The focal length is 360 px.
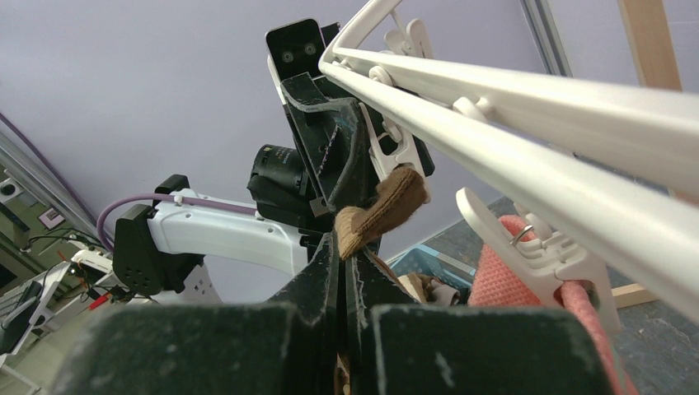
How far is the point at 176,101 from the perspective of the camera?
70.2 cm

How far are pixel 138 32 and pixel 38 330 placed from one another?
58.3 centimetres

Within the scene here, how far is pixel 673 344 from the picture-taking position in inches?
15.08

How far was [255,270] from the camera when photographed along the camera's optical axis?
88.5 centimetres

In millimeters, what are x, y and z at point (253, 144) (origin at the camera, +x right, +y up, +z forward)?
(-197, 114, 744)

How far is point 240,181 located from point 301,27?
0.557 meters

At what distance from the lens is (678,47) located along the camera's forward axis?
452 millimetres

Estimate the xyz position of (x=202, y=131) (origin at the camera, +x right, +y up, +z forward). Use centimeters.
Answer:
(-29.9, 13.9, 73.0)

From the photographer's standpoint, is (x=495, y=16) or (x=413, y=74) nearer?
(x=413, y=74)

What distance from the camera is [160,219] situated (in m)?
0.376

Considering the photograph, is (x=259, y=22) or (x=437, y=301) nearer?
(x=437, y=301)

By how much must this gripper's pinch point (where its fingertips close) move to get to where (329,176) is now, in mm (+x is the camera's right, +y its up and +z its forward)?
(-9, 30, 61)

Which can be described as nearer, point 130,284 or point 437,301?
point 130,284

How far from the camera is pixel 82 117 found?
0.705 meters

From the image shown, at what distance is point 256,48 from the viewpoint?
0.670 metres

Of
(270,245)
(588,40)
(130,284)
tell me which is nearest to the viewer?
(270,245)

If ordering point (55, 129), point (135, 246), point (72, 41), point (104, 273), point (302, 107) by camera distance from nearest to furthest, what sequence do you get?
point (302, 107)
point (135, 246)
point (72, 41)
point (55, 129)
point (104, 273)

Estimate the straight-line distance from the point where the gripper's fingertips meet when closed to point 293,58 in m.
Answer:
0.177

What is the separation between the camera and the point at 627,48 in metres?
0.530

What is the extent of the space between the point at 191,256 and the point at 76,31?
516 millimetres

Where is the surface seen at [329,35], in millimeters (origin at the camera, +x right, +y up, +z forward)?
(-14, 125, 273)

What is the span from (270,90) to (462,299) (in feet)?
1.692

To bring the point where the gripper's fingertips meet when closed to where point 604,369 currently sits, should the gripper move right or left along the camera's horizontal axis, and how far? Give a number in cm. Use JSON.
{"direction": "right", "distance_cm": 2.5}

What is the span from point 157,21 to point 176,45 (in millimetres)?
48

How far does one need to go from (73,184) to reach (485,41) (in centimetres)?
90.3

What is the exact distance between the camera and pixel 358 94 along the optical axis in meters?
0.156

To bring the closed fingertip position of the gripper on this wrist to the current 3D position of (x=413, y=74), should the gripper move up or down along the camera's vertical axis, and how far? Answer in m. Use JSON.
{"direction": "up", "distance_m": 0.063}
